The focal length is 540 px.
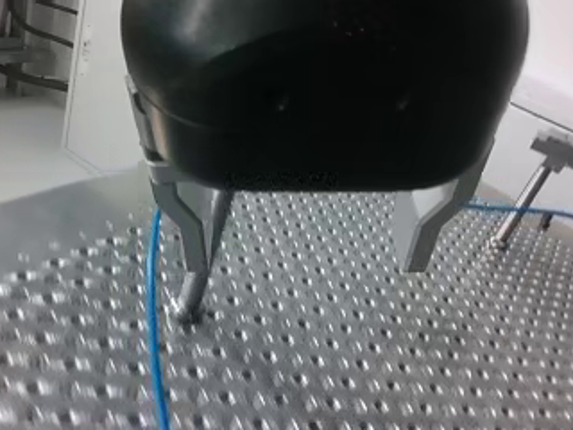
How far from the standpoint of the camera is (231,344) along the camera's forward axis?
286 millimetres

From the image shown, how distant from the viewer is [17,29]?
1.868 metres

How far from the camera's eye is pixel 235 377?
268mm

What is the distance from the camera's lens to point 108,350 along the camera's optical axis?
0.255 meters

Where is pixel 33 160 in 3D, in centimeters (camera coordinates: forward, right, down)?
(162.2, -76.3, -16.4)

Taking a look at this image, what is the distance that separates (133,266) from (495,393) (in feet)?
0.751

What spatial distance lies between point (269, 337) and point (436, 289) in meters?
0.164

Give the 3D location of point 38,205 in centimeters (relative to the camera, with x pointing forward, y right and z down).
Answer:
(33.2, -15.3, -0.6)

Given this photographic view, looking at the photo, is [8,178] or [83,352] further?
[8,178]

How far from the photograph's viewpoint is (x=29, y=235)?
12.03 inches

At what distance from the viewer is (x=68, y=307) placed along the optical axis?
0.270 metres

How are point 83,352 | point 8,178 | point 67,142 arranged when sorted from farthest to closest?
point 67,142
point 8,178
point 83,352

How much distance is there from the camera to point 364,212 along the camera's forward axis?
484mm

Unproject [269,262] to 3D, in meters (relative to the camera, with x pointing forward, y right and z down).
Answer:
(0.365, -0.011, 0.032)

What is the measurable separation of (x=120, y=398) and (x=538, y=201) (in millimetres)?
1005

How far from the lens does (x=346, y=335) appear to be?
32.6 cm

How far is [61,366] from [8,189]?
1.386 m

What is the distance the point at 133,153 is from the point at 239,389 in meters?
1.404

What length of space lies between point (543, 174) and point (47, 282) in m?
0.404

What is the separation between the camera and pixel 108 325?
10.58 inches

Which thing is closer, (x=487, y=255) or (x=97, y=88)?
(x=487, y=255)

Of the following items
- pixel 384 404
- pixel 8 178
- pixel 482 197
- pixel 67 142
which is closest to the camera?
pixel 384 404

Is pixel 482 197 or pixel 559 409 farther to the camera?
pixel 482 197
